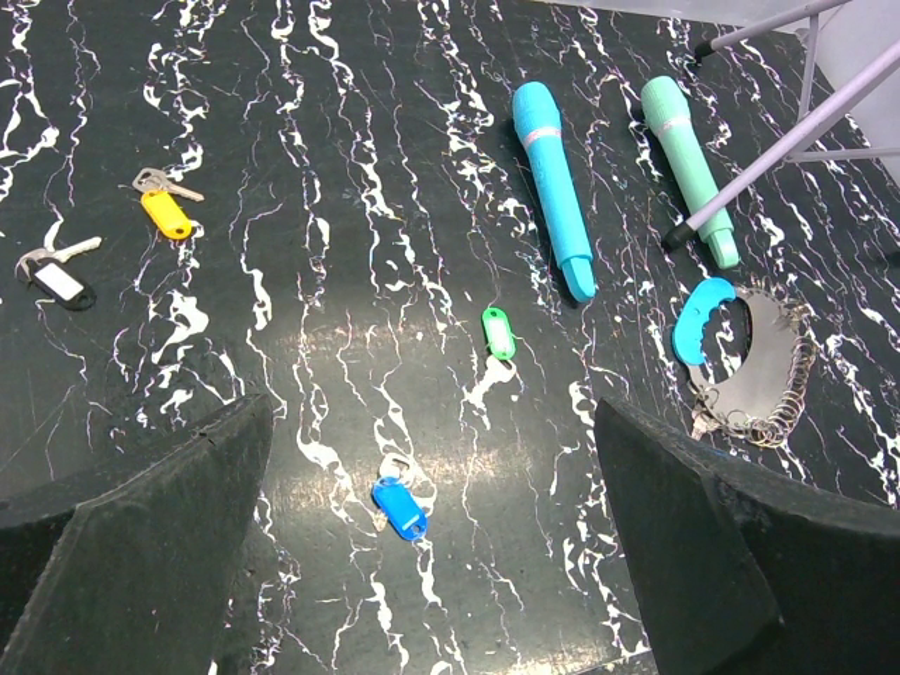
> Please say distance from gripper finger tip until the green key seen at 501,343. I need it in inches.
12.1 in.
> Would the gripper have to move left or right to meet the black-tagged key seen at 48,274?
Left.
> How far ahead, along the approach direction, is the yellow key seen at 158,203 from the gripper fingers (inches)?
10.9 in.
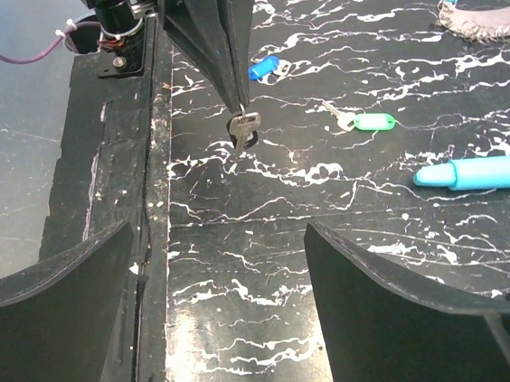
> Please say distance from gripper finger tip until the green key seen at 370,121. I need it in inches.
13.6 in.
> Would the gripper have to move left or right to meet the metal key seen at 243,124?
Right.
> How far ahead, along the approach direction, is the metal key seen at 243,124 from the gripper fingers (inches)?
4.9 in.
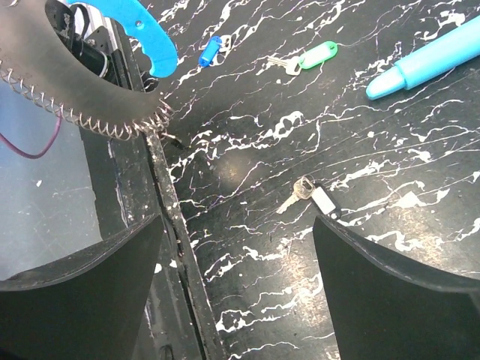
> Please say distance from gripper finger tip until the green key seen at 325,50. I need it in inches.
11.7 in.
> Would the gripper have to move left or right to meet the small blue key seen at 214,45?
Left.
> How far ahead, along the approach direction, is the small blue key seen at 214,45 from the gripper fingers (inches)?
14.1 in.
